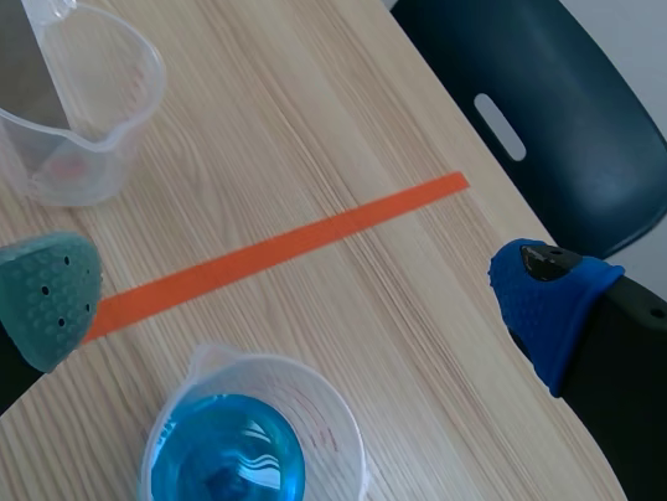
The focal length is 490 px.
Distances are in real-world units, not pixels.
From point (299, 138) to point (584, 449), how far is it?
34.6 centimetres

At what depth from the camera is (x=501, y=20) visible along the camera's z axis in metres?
0.604

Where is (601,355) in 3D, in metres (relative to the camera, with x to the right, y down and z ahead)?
(0.048, 0.019, 0.086)

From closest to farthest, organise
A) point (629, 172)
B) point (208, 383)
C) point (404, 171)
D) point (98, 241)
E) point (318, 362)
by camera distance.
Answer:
1. point (208, 383)
2. point (98, 241)
3. point (318, 362)
4. point (404, 171)
5. point (629, 172)

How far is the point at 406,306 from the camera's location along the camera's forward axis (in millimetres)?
375

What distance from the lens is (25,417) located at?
24.4cm

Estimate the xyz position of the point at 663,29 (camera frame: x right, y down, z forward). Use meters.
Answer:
(0.686, -0.460, 0.974)

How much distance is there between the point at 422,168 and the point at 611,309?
385 millimetres

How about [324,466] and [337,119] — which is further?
[337,119]

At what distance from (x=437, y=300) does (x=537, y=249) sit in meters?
0.294

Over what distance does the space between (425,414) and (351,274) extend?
0.371 feet

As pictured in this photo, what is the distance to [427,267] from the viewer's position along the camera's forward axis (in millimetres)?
402

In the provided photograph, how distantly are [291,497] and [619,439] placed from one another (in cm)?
20.4

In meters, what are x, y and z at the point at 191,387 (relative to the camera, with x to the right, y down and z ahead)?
(-0.063, 0.061, 0.216)

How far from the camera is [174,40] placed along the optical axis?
0.394 meters

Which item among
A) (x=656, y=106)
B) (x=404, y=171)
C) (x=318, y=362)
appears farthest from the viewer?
(x=656, y=106)

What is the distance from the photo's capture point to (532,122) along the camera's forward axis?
0.606 m

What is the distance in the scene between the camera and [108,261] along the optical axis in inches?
11.59

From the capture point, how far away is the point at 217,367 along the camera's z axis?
0.705 ft

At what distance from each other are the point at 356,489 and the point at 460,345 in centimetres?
19.4

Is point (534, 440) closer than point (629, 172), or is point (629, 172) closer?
point (534, 440)

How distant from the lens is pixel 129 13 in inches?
15.18
